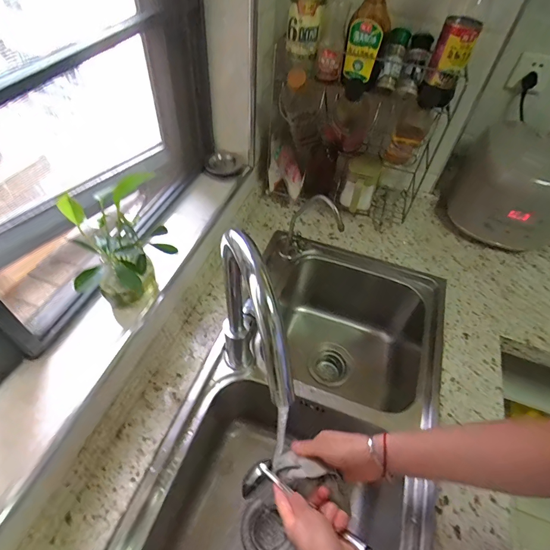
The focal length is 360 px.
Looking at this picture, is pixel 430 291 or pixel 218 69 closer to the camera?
pixel 218 69

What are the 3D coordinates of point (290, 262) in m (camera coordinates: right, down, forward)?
(0.036, -0.028, 0.806)

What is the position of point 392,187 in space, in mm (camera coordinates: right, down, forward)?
(305, -226, 923)

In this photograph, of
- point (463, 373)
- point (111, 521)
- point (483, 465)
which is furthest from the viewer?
point (463, 373)

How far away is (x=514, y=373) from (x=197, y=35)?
3.554ft

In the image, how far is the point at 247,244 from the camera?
0.337m

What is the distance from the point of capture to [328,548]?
1.278 ft

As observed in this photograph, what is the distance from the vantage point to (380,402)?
0.843 meters

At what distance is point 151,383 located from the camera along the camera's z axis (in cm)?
59.3

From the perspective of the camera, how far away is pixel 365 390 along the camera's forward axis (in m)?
0.856

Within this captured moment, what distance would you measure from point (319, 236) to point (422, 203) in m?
0.298

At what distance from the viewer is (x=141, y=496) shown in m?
0.500

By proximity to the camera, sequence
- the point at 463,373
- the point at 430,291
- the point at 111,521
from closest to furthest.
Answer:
the point at 111,521 → the point at 463,373 → the point at 430,291

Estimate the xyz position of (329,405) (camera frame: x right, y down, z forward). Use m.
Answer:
(0.094, 0.224, 0.612)

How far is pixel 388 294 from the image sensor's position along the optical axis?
0.824 metres

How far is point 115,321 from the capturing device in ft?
1.778

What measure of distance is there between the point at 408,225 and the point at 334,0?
500mm

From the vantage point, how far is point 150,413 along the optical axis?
56.6 cm

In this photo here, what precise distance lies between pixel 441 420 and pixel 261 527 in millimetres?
401

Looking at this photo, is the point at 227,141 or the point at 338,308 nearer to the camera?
the point at 227,141

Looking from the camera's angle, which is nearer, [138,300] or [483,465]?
[483,465]

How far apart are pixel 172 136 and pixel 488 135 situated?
783 mm

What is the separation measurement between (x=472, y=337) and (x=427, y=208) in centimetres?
37.0
